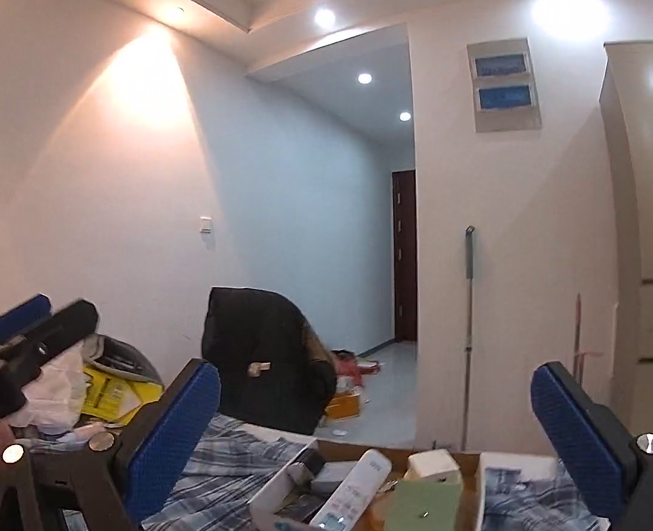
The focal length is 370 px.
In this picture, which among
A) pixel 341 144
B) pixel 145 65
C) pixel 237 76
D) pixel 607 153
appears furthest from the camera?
pixel 341 144

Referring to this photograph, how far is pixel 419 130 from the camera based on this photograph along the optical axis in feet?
5.762

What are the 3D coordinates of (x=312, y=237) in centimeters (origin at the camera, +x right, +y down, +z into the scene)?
(-12.5, -24.4, 324.1)

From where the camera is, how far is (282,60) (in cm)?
229.5

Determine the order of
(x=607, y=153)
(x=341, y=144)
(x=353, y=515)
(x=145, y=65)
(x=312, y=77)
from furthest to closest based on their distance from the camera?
(x=341, y=144) > (x=312, y=77) > (x=145, y=65) > (x=607, y=153) > (x=353, y=515)

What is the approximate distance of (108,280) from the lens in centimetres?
167.6

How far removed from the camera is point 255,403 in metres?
1.567

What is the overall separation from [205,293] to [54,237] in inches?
40.89

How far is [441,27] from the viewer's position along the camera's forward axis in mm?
1664

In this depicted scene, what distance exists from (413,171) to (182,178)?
10.573ft

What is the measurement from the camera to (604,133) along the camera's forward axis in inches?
49.12

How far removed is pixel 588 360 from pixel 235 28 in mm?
2688

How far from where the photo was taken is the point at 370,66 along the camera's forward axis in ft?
8.304

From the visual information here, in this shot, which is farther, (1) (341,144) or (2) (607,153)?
(1) (341,144)

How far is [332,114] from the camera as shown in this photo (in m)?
3.530

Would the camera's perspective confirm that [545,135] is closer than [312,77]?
Yes

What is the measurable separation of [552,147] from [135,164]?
210.6 centimetres

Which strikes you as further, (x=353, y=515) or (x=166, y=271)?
(x=166, y=271)

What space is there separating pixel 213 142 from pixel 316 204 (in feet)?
4.125

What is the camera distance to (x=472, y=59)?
1.576m

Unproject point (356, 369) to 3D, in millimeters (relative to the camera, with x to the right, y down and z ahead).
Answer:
(231, 841, 2929)

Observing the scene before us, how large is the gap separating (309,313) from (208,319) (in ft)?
5.073

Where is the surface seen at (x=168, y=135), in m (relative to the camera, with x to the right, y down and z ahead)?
(-0.953, -0.749, 1.965)
